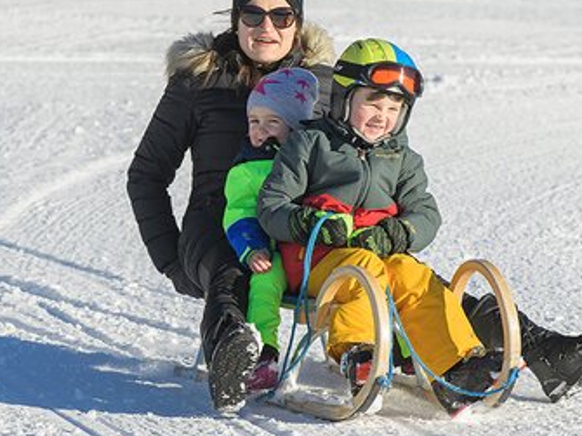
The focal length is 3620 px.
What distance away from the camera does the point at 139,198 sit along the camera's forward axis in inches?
448

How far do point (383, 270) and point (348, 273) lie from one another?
1.11ft

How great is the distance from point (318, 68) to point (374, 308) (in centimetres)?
186

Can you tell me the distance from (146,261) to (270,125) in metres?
3.07

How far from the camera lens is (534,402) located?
10.7 m

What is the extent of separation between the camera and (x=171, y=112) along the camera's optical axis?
1141 centimetres

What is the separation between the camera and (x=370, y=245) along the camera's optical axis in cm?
1011

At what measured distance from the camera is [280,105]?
10661mm

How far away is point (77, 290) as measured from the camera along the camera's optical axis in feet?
42.2

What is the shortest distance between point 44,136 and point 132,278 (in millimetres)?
4348

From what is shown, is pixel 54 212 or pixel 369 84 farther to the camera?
pixel 54 212

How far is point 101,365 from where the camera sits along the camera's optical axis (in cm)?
1120

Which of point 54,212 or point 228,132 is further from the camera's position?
point 54,212

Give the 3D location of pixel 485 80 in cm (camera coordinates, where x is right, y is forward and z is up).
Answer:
(109, 2032, 77)

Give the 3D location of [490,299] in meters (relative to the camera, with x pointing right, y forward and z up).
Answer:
(0.58, 10.47, -0.24)

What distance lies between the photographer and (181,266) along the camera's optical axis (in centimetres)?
1123

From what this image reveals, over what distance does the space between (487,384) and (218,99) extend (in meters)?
1.77

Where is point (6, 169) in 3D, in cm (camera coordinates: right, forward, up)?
(-129, 1633, 22)

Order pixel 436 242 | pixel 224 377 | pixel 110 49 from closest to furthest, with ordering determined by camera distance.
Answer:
1. pixel 224 377
2. pixel 436 242
3. pixel 110 49

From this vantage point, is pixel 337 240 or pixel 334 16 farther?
pixel 334 16

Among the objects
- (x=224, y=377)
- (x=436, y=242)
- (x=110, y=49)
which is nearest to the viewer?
(x=224, y=377)

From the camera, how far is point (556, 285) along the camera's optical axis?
13311 millimetres

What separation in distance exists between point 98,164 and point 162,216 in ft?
17.3
